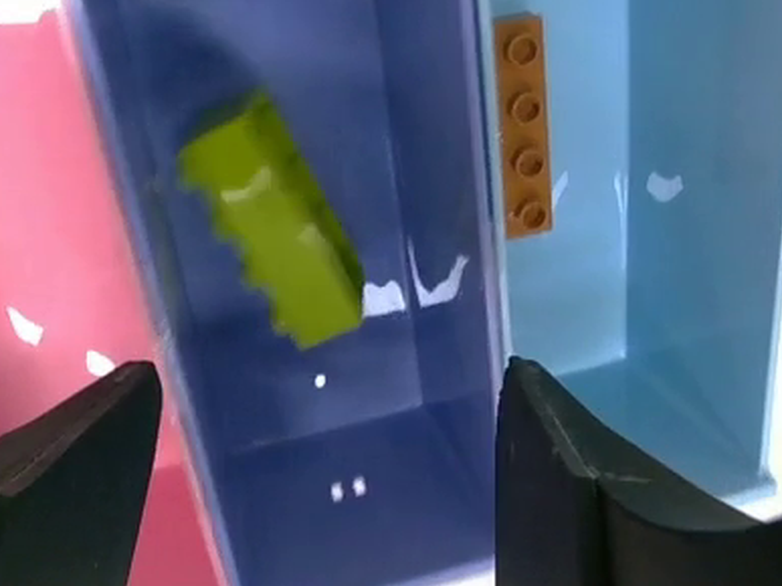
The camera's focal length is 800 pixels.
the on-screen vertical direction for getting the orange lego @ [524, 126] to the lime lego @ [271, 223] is down
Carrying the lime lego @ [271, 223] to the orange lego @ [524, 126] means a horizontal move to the right in the frame.
